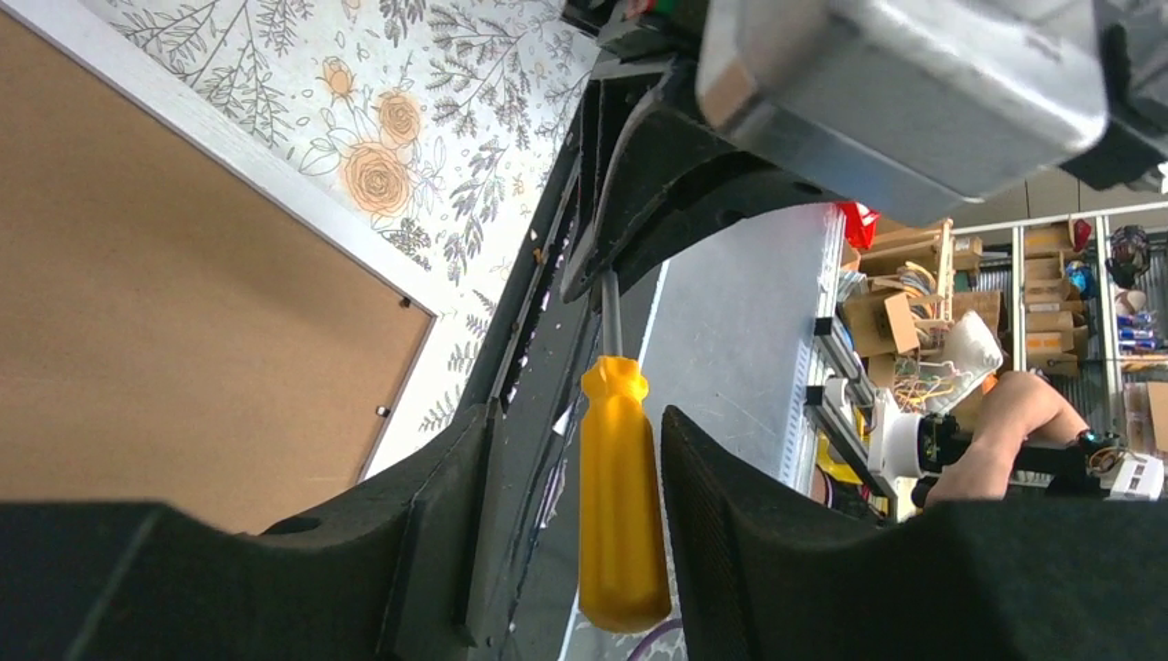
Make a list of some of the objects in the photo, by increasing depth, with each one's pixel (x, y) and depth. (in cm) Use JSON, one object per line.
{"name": "brown board", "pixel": [170, 332], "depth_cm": 23.2}
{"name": "cardboard box", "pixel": [876, 322], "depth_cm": 291.8}
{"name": "metal shelving unit", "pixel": [1097, 393], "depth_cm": 336.7}
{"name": "cardboard box", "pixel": [1050, 342], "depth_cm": 349.6}
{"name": "cardboard box", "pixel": [1051, 321], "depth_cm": 351.2}
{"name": "cardboard box", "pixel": [1050, 289], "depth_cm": 358.2}
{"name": "cardboard box", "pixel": [1052, 267], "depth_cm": 362.3}
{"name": "cardboard box", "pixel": [988, 305], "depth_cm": 366.2}

